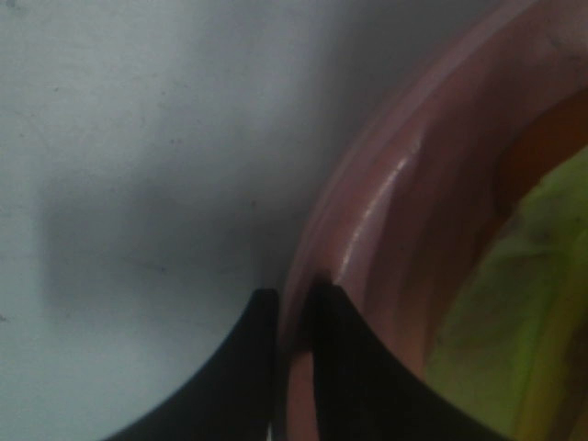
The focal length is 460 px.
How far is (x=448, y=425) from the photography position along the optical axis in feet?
0.204

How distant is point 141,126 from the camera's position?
10.7cm

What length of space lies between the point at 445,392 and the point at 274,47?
0.090m

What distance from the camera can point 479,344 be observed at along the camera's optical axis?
0.339 ft

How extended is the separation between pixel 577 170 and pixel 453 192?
0.94 inches

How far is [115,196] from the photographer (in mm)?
113

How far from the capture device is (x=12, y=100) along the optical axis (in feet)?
0.335

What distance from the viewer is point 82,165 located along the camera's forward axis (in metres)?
0.109

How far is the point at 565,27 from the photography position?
9.4 cm

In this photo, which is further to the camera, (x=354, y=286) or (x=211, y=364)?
(x=354, y=286)

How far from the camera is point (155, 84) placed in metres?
0.105

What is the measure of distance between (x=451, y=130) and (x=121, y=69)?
0.074m

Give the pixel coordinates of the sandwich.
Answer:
(514,313)

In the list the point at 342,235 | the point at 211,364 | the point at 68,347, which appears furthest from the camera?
the point at 68,347

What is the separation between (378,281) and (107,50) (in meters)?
0.081

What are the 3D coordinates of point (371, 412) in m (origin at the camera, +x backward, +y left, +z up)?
(-0.066, -0.011, -0.030)

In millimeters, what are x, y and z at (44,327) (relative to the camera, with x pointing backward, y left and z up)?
(-123, 66, -33)
